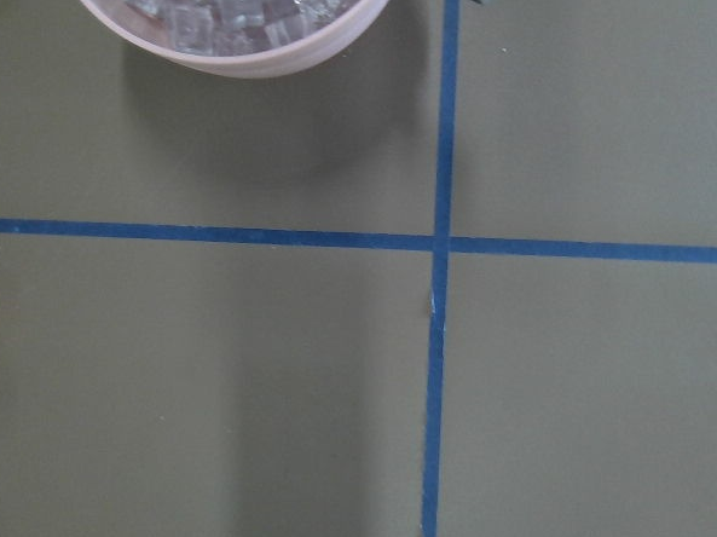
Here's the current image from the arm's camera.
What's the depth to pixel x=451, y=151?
35.6 cm
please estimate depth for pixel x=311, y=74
36.6 cm
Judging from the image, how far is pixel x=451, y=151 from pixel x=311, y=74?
10.5 cm
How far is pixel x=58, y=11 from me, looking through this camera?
38.5 cm
